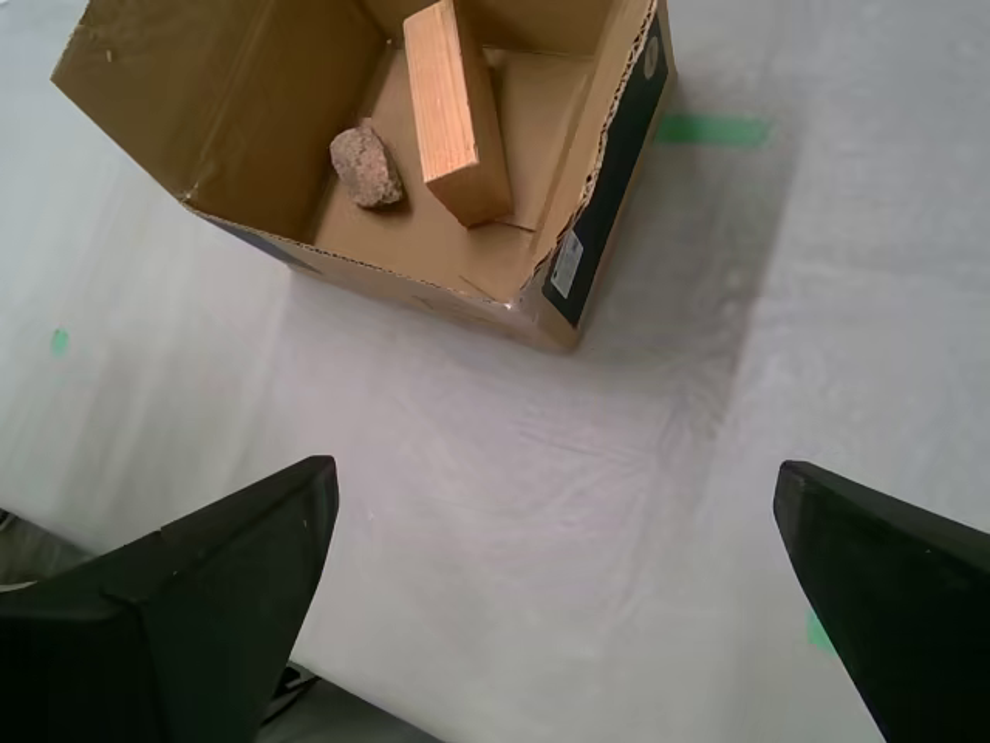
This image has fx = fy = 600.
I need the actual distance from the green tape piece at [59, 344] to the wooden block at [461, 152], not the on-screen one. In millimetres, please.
426
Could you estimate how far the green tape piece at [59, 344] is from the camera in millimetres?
525
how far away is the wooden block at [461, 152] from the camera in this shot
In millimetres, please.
345
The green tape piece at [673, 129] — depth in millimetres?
379
